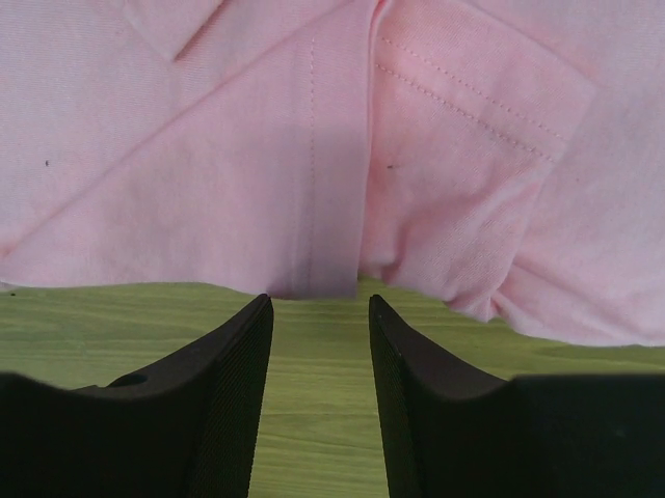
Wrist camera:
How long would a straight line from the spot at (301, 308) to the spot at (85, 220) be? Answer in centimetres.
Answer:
9.0
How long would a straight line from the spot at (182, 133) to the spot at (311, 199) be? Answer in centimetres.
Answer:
4.8
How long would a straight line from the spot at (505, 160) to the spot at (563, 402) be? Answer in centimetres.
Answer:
10.1
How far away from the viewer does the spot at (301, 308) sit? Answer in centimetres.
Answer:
17.7
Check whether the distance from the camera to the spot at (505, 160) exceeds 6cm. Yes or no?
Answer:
Yes.
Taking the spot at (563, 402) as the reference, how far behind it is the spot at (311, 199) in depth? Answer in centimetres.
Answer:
10.3
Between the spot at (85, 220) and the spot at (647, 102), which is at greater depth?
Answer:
spot at (85, 220)
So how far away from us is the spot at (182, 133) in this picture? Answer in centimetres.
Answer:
13.5
